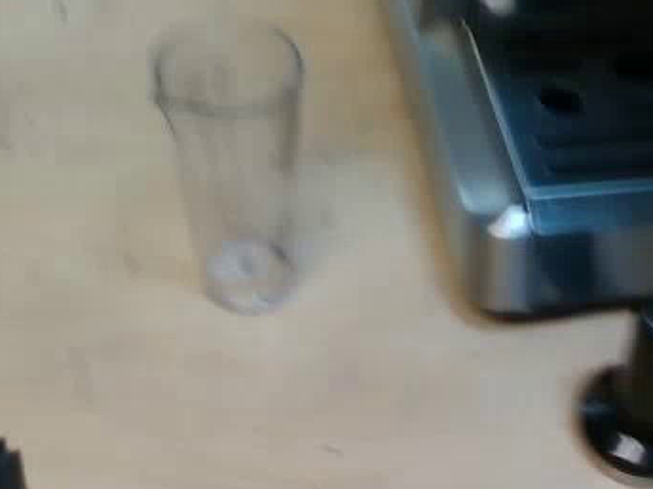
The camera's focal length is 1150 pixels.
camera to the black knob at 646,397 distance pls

40 centimetres.

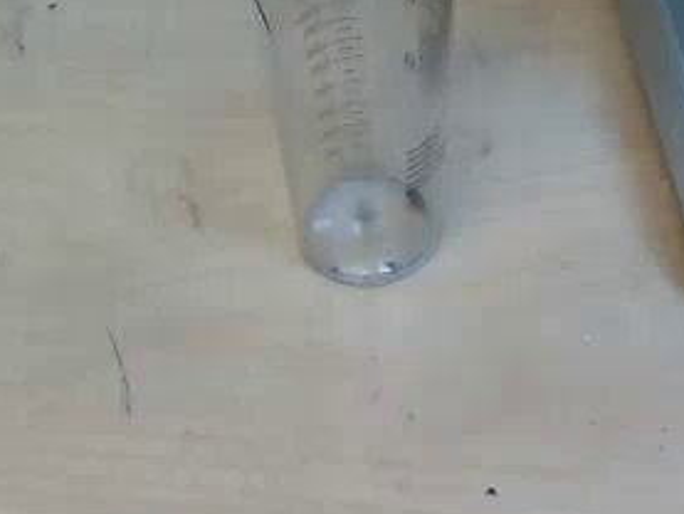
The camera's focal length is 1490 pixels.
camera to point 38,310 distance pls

41 centimetres.

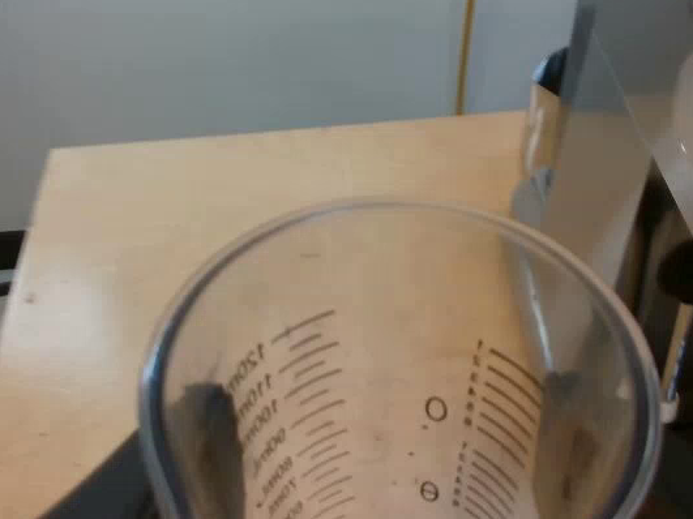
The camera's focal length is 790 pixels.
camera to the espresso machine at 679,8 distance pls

28 centimetres.

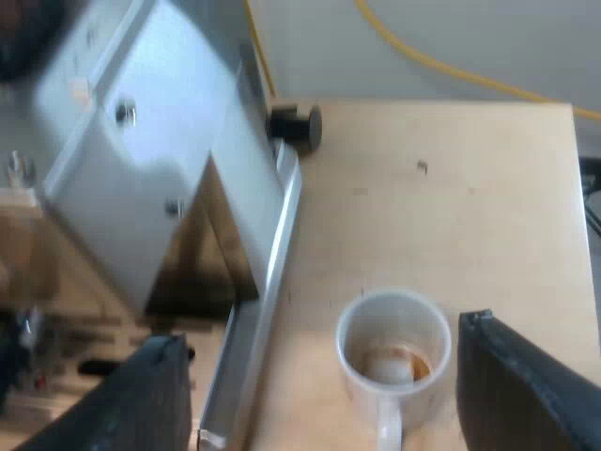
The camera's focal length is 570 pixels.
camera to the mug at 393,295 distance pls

43 centimetres.

